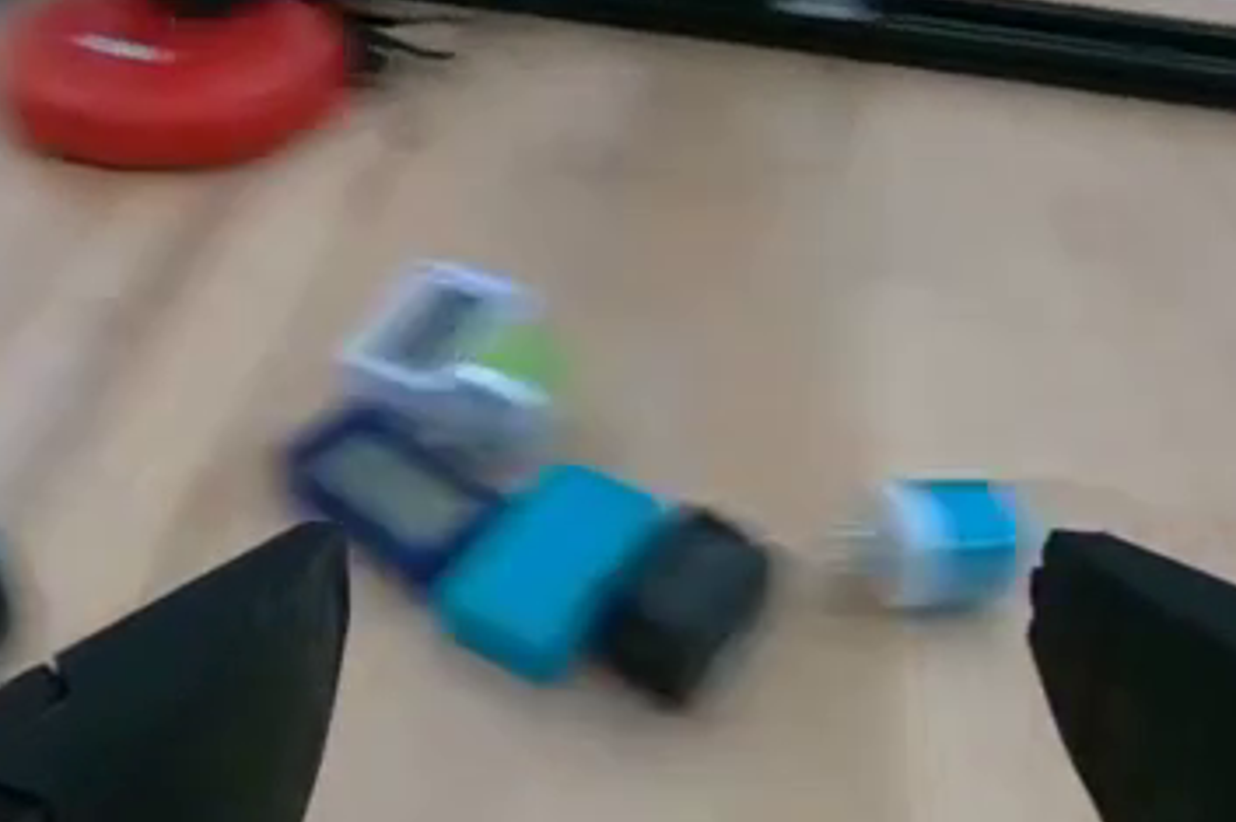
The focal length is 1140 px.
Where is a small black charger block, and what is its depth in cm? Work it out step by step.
Pixel: (695, 589)
Edges: (625, 676), (741, 531)
Apparent span = √((741 - 625)² + (676 - 531)²) = 186 px
Physical span ≈ 4.5 cm
Depth = focal length · physical span / apparent span = 1140 · 4.5 / 186 = 27.6 cm
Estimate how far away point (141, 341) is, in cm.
36.9
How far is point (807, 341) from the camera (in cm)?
40.1
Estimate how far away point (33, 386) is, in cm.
34.8
